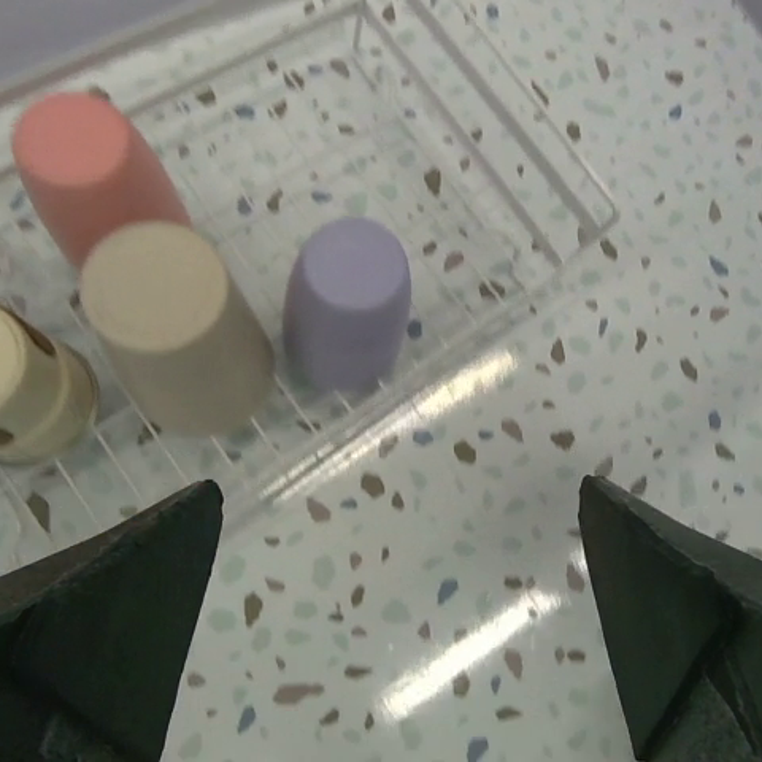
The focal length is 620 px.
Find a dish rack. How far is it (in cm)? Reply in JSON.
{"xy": [384, 111], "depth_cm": 50.7}
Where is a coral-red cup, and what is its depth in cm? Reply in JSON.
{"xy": [96, 181], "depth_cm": 29.2}
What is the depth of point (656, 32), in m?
0.589
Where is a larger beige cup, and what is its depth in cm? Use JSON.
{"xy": [188, 345], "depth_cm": 25.9}
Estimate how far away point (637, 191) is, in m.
0.539
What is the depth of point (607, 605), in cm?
12.5
